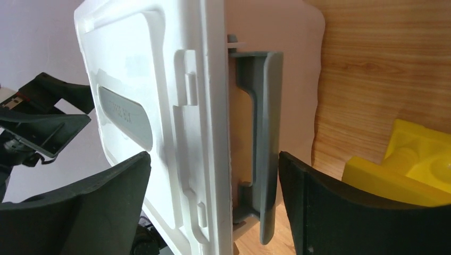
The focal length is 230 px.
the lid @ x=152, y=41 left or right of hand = left
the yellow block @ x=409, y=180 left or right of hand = right
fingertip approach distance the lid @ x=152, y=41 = 1.1in
